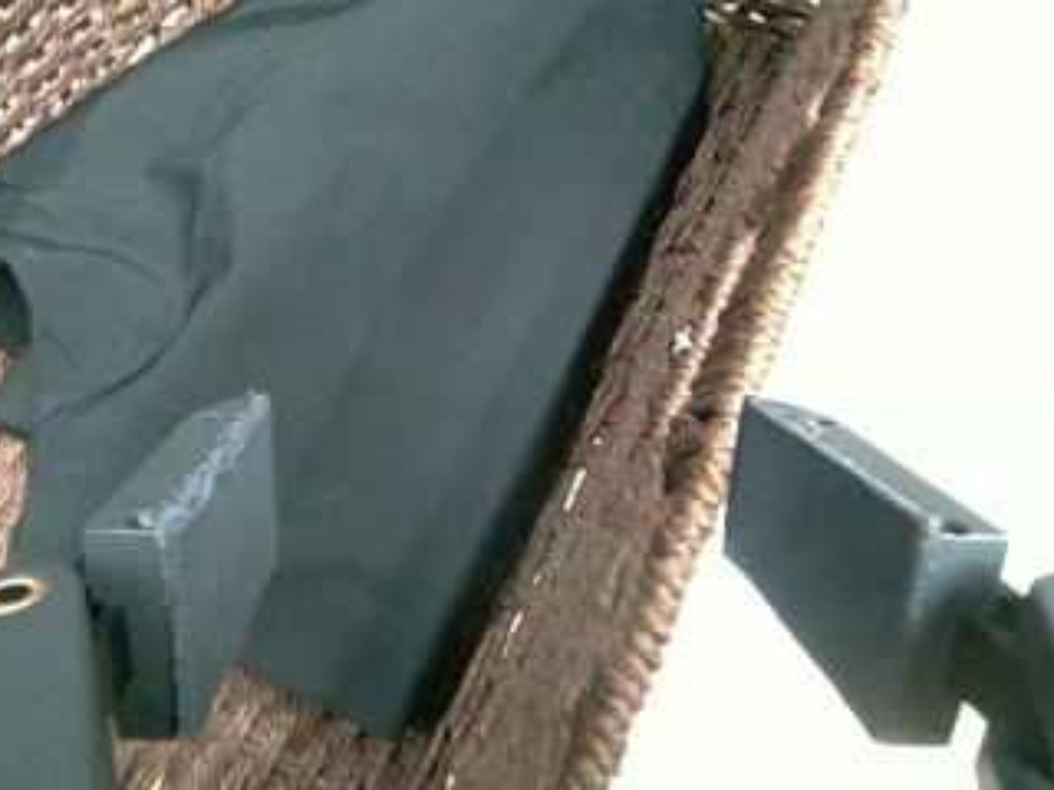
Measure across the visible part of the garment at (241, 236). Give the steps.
Physical span ≈ 21.5 cm
Edges: (28, 142), (582, 388)
Span in the image = √((582 - 28)² + (388 - 142)²) = 606 px
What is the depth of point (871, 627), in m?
0.074
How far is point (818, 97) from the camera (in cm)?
17.5
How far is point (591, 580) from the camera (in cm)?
16.9
